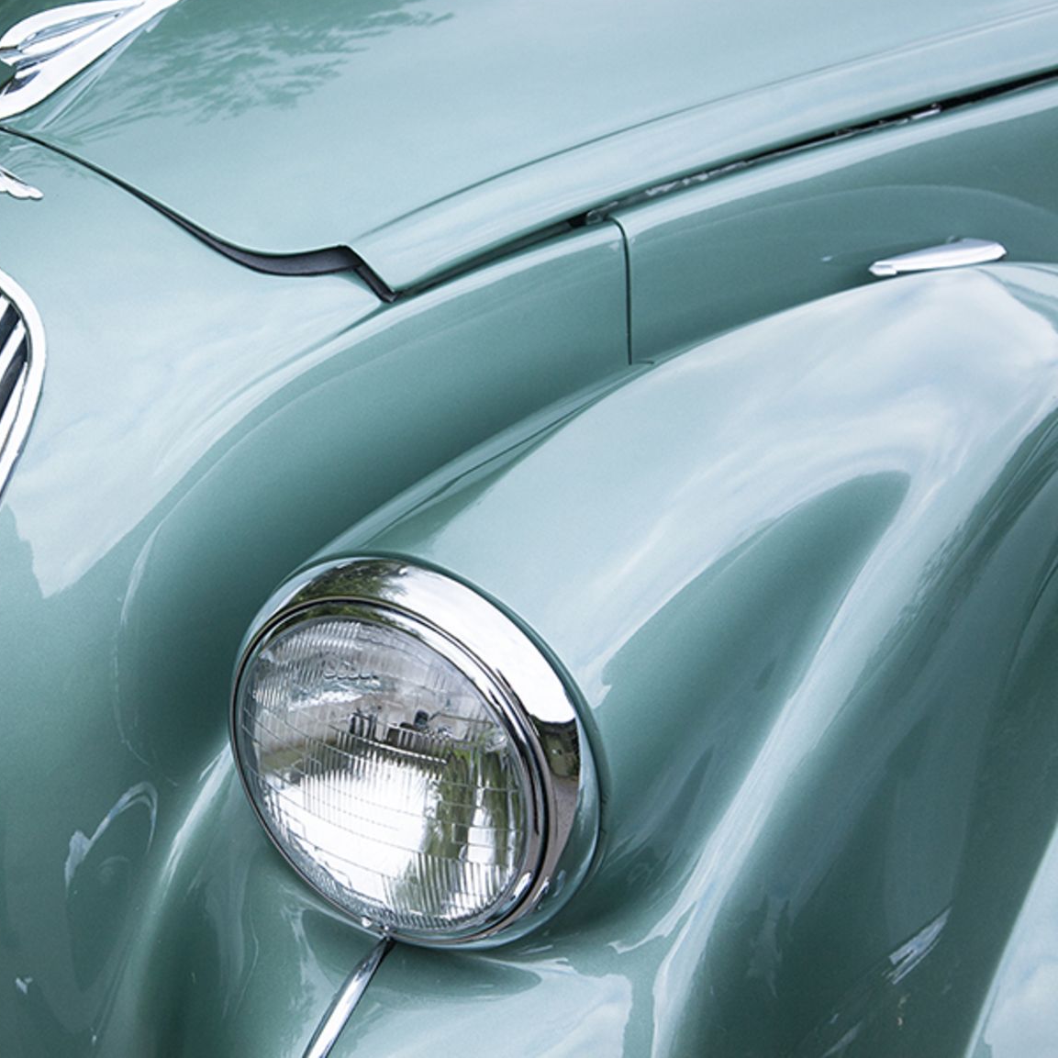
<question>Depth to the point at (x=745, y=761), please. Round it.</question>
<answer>4 feet.</answer>
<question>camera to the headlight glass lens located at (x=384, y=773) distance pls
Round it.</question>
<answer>4 feet.</answer>
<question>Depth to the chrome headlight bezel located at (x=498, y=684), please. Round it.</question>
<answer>4 feet.</answer>
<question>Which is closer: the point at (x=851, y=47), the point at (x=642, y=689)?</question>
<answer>The point at (x=642, y=689).</answer>
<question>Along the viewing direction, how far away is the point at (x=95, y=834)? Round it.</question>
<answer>5 feet.</answer>
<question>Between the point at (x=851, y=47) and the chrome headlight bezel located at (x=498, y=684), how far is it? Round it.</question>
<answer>2 feet.</answer>
